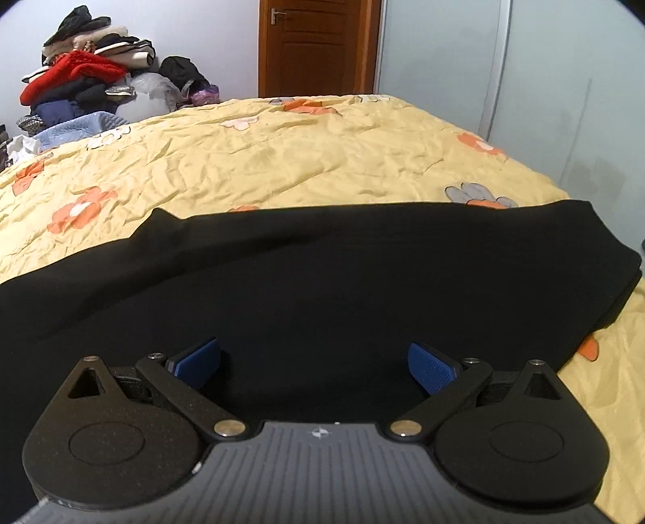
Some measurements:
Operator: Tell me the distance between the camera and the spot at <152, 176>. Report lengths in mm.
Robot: 304
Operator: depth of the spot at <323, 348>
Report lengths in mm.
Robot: 154
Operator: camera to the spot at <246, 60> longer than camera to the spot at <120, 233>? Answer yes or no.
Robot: yes
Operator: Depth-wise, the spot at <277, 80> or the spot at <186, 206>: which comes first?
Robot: spot at <186, 206>
